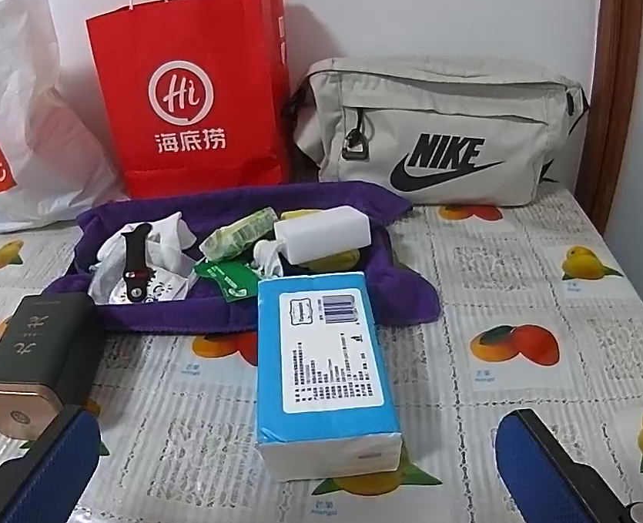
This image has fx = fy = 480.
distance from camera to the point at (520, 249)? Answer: It's 51.1 cm away.
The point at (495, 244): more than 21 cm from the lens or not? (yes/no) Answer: yes
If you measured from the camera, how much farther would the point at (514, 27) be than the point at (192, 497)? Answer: I'd say 30.4 cm.
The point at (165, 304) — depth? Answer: Roughly 40.1 cm from the viewpoint.
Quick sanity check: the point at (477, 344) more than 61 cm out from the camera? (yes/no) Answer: no
